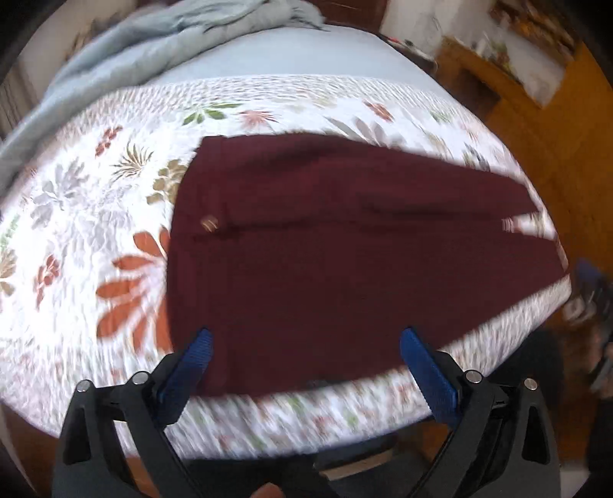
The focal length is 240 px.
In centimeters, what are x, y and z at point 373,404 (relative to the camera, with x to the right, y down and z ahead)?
(7.2, 15.4, 21.2)

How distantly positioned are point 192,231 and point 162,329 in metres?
0.11

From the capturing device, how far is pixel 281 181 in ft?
0.93

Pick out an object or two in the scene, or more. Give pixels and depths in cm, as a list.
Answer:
- pants (326, 249): 25.0 cm

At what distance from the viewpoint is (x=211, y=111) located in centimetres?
38.1

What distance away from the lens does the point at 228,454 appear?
16.7cm

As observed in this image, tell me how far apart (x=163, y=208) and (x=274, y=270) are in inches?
6.64

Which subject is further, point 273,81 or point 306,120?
point 273,81

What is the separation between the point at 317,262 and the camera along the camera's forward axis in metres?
0.24

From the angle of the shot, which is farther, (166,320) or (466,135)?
(466,135)

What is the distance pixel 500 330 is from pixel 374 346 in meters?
0.25

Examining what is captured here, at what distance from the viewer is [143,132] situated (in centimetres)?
31.8

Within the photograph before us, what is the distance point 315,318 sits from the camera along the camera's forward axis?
0.21 m

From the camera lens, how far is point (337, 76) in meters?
0.52

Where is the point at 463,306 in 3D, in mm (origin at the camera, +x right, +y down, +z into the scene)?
(210, 60, 259)

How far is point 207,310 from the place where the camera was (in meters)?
0.20

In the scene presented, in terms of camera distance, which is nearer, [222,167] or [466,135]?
[222,167]

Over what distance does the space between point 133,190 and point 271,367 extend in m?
0.30
